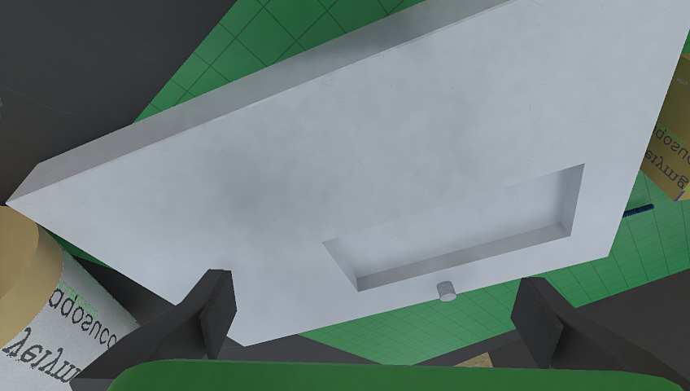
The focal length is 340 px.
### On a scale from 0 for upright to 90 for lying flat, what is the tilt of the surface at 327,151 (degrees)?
90°

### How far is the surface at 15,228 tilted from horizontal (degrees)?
90°

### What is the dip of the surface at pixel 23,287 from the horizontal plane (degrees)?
82°

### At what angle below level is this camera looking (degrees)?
44°

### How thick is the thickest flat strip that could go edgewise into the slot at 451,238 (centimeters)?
5 cm

